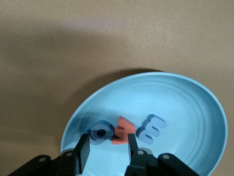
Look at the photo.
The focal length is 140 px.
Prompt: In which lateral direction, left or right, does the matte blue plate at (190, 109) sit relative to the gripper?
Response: Right.

